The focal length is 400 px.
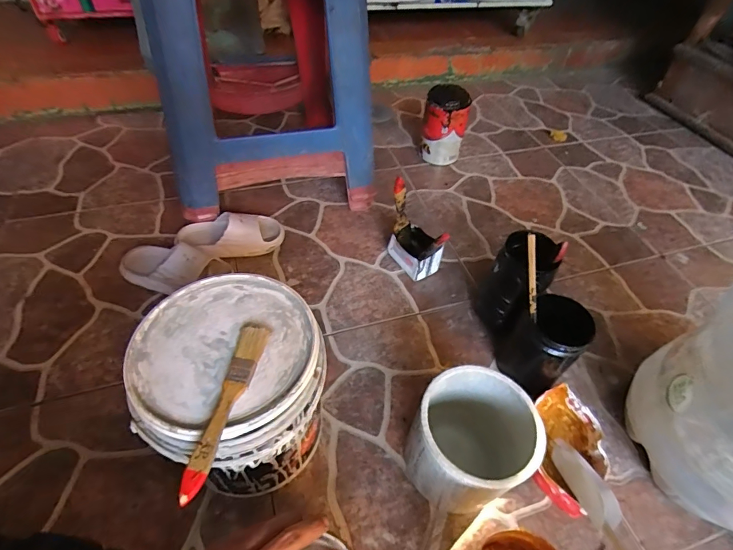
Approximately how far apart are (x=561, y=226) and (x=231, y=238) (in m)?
0.677

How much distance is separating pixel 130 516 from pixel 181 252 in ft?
1.186

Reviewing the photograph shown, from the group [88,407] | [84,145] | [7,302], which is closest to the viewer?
[88,407]

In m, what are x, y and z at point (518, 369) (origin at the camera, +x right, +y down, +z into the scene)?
(0.218, 0.136, 0.572)

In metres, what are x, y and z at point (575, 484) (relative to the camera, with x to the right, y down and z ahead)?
(0.245, 0.245, 0.468)

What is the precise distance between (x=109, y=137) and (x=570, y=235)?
3.596 feet

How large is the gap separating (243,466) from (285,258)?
411 mm

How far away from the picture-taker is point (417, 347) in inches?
24.73

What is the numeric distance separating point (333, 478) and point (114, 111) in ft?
3.542

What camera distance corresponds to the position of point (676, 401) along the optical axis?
446 millimetres

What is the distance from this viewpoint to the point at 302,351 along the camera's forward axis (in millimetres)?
395

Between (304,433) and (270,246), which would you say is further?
(270,246)

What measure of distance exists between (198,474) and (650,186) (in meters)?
1.142

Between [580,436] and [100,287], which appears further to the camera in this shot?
[100,287]

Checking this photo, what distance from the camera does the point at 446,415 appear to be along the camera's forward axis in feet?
1.767

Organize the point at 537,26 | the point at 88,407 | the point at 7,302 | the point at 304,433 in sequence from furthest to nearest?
the point at 537,26
the point at 7,302
the point at 88,407
the point at 304,433

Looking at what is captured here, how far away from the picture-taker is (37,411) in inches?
20.88

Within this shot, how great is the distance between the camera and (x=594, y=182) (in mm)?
980

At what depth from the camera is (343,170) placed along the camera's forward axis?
767mm

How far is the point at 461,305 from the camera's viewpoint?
0.694 meters

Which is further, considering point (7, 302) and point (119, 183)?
point (119, 183)

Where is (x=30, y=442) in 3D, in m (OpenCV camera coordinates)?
(-0.427, 0.212, 0.506)

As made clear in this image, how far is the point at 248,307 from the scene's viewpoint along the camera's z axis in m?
0.428
